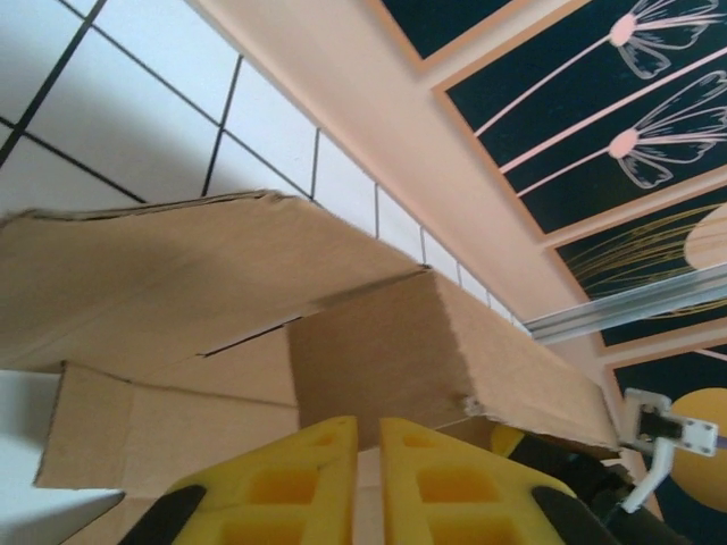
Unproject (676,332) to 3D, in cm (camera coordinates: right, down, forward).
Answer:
(54.4, 9.8, 76.7)

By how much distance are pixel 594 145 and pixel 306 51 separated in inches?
13.86

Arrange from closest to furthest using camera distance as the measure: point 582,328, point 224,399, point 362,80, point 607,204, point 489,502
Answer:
1. point 489,502
2. point 224,399
3. point 362,80
4. point 607,204
5. point 582,328

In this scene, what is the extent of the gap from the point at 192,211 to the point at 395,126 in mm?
447

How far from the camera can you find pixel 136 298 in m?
0.128

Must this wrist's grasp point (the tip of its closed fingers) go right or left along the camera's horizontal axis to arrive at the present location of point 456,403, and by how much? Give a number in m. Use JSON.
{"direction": "right", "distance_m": 0.023}

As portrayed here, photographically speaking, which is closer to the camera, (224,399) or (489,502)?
(489,502)

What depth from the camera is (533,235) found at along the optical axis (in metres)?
0.671

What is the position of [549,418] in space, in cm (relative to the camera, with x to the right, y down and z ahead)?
(7.3, 5.6, 17.3)

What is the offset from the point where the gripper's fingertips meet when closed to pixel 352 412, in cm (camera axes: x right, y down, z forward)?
(-0.4, 0.5, 3.2)

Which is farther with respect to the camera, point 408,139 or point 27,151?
point 408,139

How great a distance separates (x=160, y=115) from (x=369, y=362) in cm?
24.7

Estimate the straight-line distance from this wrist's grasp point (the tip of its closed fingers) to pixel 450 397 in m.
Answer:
0.032

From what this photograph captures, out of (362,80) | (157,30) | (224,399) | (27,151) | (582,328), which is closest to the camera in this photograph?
(27,151)

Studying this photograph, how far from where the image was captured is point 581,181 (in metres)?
0.580

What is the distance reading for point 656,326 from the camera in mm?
790

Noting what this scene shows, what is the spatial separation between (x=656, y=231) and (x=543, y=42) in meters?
0.392

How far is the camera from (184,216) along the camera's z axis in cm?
9.3

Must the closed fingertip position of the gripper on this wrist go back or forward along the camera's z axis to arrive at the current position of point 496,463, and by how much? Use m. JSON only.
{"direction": "back", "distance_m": 0.023}

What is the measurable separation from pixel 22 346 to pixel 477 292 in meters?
0.599

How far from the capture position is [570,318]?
86.2cm

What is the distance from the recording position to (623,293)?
2.656ft

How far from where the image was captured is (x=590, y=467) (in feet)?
1.004

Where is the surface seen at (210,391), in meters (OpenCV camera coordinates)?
(-0.083, 0.064, 0.247)

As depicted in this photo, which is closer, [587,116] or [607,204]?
[587,116]

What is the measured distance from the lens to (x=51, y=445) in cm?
17.2

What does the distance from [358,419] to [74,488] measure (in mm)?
134
